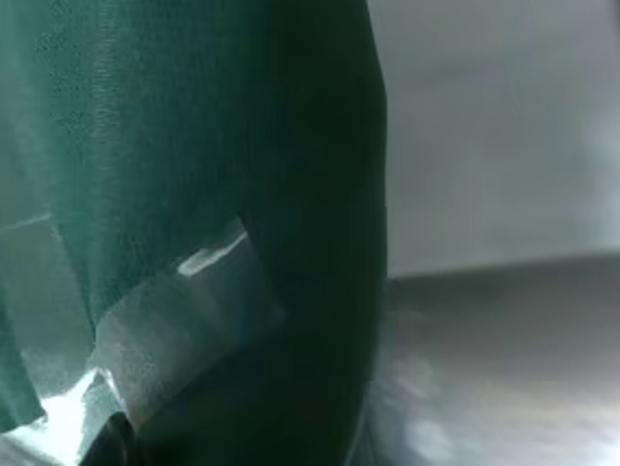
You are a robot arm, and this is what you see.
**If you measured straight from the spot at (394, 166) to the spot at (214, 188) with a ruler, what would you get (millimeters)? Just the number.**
86

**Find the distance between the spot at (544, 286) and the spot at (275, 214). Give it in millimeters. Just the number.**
85

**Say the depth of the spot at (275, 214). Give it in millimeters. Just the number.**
88

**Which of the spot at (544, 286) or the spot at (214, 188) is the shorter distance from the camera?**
spot at (214, 188)

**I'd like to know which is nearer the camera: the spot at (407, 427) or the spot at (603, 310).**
spot at (603, 310)

